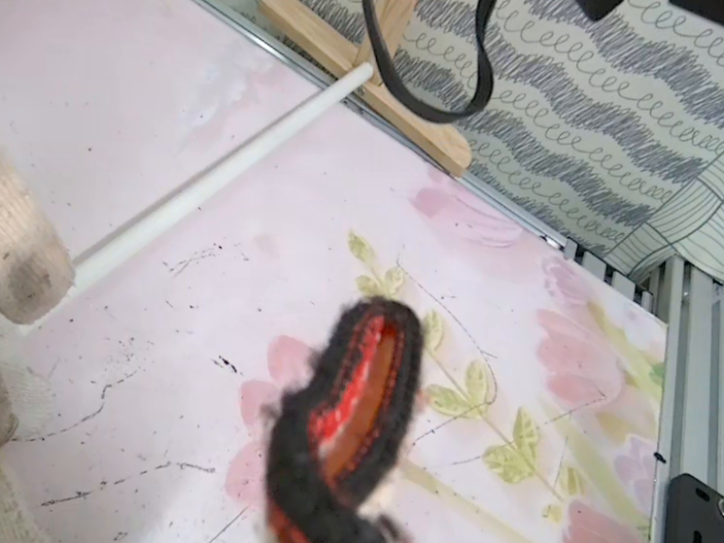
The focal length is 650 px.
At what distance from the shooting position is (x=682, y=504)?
1.411ft

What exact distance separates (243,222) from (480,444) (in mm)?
196

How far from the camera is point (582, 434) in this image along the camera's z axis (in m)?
0.44

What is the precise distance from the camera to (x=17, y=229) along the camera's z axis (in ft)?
0.58

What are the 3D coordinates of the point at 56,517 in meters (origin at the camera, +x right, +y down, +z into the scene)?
(-0.137, 0.103, 0.279)

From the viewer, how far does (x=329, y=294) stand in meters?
0.41

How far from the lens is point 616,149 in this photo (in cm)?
56.0

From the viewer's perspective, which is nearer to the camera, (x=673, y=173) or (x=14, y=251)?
(x=14, y=251)

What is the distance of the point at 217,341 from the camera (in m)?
0.36

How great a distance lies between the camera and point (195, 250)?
390 millimetres

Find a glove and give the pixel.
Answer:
(344, 462)

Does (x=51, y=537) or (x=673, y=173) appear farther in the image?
(x=673, y=173)

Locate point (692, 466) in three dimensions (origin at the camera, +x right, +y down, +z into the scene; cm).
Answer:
(22.4, 12.7, 46.1)

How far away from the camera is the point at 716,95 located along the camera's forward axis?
50.8cm

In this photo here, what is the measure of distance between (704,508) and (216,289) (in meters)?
0.34

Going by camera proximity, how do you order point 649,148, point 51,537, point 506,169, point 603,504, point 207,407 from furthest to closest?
point 506,169 → point 649,148 → point 603,504 → point 207,407 → point 51,537

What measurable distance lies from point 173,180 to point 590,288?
12.82 inches

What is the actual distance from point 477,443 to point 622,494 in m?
0.10
